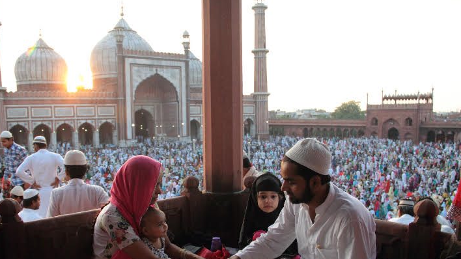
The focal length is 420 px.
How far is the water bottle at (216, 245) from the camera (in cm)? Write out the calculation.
Edges: (215, 236), (215, 251)
Physical size ≈ 8.7 cm
Size in pixels = 251 - 236 = 15 px
Distance = focal length * physical size / size in pixels = 420 * 8.7 / 15 = 243.6 cm
